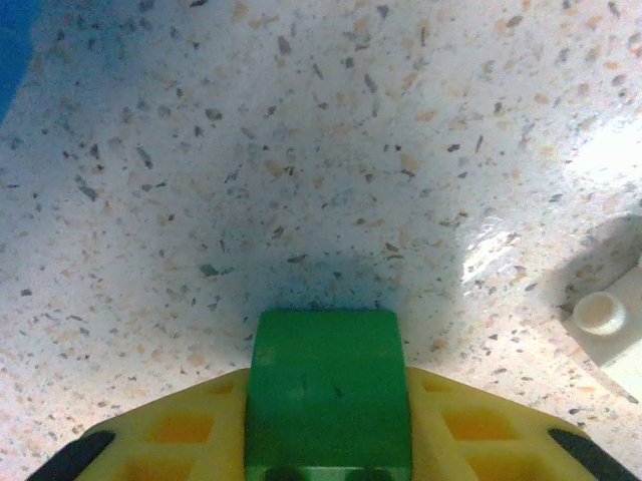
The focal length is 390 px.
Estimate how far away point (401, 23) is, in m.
0.070
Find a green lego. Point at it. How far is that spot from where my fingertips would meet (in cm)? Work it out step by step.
Where the fingertips would meet: at (328, 390), depth: about 9.3 cm
Green lego: at (328, 411), depth: about 7.6 cm
Forward = object depth - fingertip depth = 7.6 - 9.3 = -1.7 cm
Right of the fingertips: about 0.0 cm
Down from the fingertips: about -0.2 cm
Total distance = sqrt(forward^2 + right^2 + down^2) = sqrt((-1.7)^2 + 0.0^2 + (-0.2)^2) = 1.7 cm
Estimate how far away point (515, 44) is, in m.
0.070
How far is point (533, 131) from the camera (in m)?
0.076
